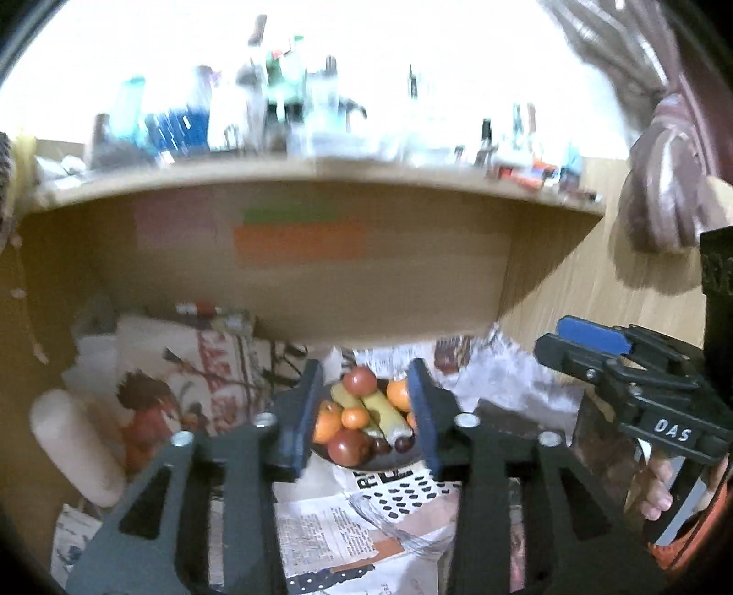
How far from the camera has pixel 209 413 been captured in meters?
0.312

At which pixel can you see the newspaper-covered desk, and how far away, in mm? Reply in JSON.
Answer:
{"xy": [320, 527], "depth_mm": 217}

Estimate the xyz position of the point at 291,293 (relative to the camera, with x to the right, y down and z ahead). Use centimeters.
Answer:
(-12.2, -0.2, 44.5)

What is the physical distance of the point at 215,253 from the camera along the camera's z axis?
0.385 metres

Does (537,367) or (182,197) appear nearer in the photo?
(182,197)

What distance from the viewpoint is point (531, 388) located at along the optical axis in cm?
45.6

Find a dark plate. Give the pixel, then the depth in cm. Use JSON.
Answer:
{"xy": [371, 466], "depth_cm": 29.4}

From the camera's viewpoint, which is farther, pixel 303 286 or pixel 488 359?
pixel 488 359

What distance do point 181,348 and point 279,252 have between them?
206 mm

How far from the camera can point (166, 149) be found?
17.6cm

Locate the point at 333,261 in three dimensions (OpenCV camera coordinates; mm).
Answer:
(-53, -53, 448)

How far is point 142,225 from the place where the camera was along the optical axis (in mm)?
327

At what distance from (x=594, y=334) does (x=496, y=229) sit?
416 millimetres

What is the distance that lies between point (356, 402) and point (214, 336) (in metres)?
0.212

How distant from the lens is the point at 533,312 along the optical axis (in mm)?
479

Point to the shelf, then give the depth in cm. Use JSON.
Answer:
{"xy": [320, 174], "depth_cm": 19.5}

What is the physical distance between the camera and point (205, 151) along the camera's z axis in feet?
0.557

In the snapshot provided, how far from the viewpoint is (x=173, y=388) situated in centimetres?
29.5

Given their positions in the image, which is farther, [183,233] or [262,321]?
[262,321]

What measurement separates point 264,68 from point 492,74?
0.399m
